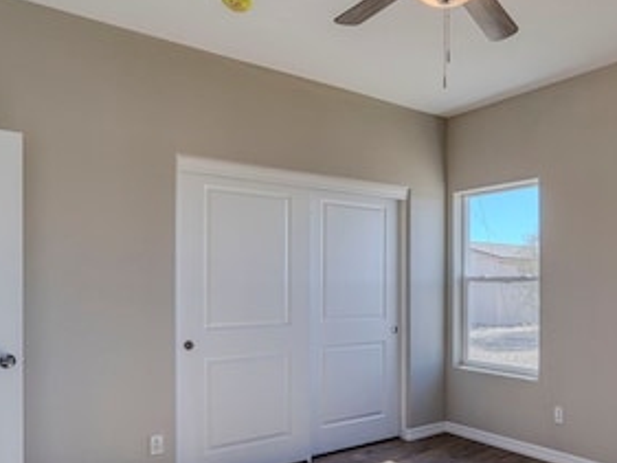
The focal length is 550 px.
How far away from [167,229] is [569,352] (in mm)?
2781

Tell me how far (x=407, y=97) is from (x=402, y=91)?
0.16m

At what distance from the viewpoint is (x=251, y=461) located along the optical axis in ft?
12.5

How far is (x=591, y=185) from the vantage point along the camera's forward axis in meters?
3.47

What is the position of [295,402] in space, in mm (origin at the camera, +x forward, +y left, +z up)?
(4005, 61, -1253)

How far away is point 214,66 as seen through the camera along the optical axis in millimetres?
3837

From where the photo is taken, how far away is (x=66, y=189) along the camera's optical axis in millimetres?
3393

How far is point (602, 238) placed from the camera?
3.35 meters

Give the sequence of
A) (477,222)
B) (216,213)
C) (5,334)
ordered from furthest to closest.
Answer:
1. (477,222)
2. (216,213)
3. (5,334)

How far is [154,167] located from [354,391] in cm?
216

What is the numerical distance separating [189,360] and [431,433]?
6.96ft

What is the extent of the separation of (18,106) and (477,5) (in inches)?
95.7

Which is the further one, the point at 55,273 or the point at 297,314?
the point at 297,314

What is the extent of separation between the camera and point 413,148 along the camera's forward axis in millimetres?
4626

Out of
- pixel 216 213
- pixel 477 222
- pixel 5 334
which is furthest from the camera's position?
pixel 477 222

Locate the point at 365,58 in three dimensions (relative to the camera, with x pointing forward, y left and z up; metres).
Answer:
(3.68, -0.41, 1.12)

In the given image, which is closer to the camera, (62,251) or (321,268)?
(62,251)

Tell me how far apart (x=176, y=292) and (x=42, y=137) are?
42.8 inches

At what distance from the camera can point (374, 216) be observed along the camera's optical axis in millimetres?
4467

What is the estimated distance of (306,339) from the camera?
13.5 feet

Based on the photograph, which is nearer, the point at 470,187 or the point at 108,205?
the point at 108,205

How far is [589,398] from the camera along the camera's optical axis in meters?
3.34

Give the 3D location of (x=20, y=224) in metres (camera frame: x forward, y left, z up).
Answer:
(3.15, 1.37, 0.01)
